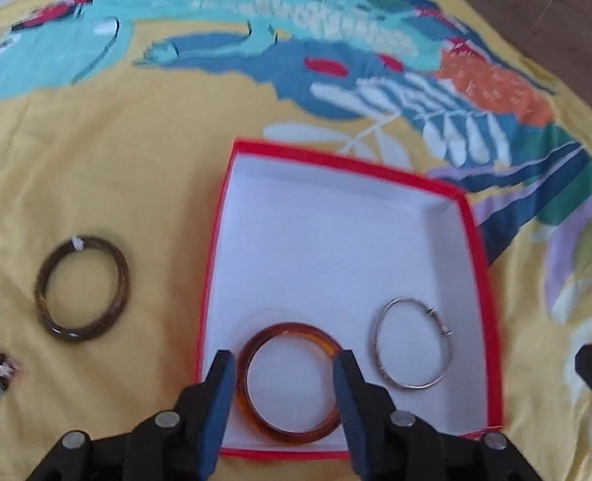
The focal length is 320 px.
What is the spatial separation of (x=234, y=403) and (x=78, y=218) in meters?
0.172

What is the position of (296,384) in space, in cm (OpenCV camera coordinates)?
(0.1, 8.6, 17.8)

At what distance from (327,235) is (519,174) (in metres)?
0.324

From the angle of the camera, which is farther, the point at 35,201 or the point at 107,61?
the point at 107,61

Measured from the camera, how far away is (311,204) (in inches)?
9.96

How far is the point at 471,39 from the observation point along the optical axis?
0.549 m

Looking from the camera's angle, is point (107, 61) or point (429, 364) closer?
point (429, 364)

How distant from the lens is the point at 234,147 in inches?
8.66

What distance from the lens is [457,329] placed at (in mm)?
220

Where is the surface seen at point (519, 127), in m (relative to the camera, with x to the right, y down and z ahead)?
(0.355, -0.191, 0.400)

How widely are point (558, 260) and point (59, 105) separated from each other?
586mm

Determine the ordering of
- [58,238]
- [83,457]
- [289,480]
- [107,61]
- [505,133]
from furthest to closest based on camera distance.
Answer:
[505,133] → [107,61] → [58,238] → [289,480] → [83,457]

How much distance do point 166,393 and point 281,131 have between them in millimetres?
235

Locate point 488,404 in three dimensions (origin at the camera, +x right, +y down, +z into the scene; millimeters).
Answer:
(137, 111, 174)

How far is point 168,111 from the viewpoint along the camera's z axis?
27.0 cm

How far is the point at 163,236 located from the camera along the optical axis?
8.18 inches

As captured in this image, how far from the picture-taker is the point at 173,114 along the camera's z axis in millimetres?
269

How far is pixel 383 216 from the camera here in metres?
0.265

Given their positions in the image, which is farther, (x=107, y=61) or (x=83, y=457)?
(x=107, y=61)

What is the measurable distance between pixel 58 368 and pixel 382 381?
0.690 ft

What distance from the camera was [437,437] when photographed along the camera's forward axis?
0.206 ft

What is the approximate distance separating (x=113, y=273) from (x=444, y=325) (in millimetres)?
243

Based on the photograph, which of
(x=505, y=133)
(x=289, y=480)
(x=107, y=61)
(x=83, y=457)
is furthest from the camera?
(x=505, y=133)
